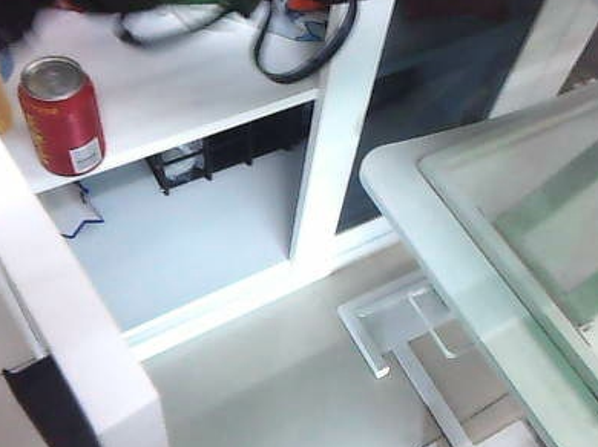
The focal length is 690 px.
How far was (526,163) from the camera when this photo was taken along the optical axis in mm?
909

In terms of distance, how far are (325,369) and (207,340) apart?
0.203 meters

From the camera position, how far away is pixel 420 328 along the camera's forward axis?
1203 mm

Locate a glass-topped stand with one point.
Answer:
(546,273)

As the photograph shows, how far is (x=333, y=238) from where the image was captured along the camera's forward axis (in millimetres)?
1142

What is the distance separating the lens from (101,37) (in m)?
0.817

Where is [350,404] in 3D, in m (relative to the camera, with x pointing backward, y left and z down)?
(-1.138, -0.083, 0.294)

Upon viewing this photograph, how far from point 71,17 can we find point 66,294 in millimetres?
716

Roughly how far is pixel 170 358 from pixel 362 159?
46.3 cm

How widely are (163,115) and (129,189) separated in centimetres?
46.5

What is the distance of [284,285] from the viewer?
3.953 feet

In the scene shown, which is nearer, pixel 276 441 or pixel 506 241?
pixel 506 241

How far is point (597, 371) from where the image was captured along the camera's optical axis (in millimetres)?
740

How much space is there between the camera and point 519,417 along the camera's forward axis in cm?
113.7

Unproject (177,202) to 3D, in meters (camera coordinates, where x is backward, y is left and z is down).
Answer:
(-1.197, 0.209, -0.036)

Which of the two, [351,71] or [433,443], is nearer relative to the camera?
[351,71]

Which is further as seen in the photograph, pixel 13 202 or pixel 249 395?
pixel 249 395

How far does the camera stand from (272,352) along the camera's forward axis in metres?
1.174
